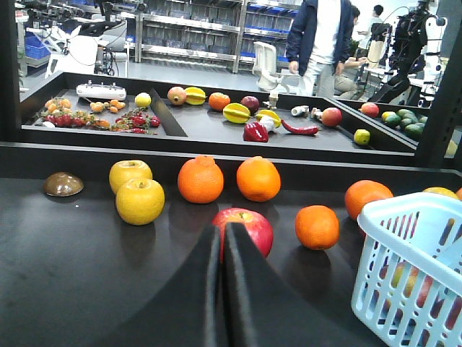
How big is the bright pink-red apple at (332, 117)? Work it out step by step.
Actual size ≈ 7.7 cm
Edges: (321, 117), (341, 117)
Apparent size = 341 − 321 = 20 px
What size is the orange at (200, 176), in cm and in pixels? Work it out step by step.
Actual size ≈ 9.6 cm
Edges: (200, 155), (200, 203)
Apparent size = 203 − 155 = 48 px
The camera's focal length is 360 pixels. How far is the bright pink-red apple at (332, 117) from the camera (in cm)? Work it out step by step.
Depth = focal length × actual size / apparent size = 360 × 7.7 / 20 = 138.6 cm
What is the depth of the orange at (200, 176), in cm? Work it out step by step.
Depth = focal length × actual size / apparent size = 360 × 9.6 / 48 = 72.0 cm
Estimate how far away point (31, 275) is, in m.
0.48
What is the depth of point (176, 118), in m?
1.27
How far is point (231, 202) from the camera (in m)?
0.76
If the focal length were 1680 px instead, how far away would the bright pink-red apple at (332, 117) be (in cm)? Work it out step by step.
Depth = focal length × actual size / apparent size = 1680 × 7.7 / 20 = 646.8 cm
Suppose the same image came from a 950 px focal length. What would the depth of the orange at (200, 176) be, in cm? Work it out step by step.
Depth = focal length × actual size / apparent size = 950 × 9.6 / 48 = 190.0 cm
